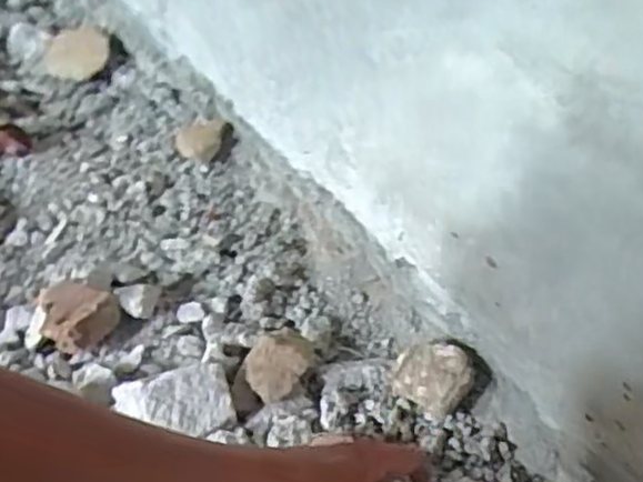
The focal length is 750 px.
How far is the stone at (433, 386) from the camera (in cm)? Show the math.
Endpoints: (463, 349), (418, 410)
True size ≈ 8.0 cm
Size in pixels = √((463 − 418)² + (410 − 349)²) = 76 px
Distance from the camera = focal length × true size / size in pixels = 750 × 8.0 / 76 = 78.9 cm
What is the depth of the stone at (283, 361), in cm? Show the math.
Endpoints: (298, 333), (256, 394)
True size ≈ 8.2 cm
Size in pixels = √((298 − 256)² + (394 − 333)²) = 74 px
Distance from the camera = focal length × true size / size in pixels = 750 × 8.2 / 74 = 83.1 cm
